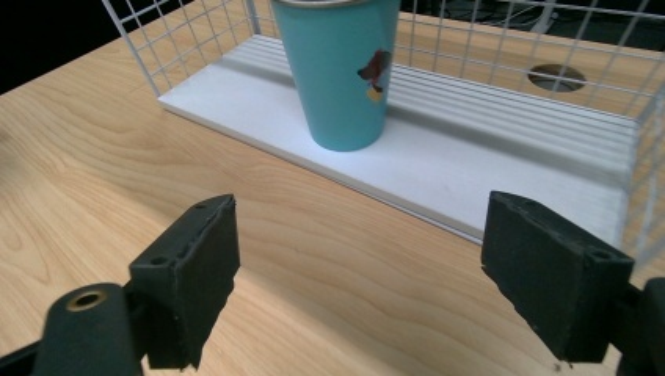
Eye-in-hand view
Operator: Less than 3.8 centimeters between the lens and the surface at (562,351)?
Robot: No.
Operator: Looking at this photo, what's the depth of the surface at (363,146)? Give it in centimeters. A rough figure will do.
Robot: 26 centimeters.
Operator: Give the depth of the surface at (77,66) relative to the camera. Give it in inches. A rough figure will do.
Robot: 17 inches.
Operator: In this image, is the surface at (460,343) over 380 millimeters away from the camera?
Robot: No.
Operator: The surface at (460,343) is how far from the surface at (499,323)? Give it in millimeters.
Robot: 26 millimeters.
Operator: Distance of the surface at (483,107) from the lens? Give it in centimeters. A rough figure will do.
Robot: 29 centimeters.
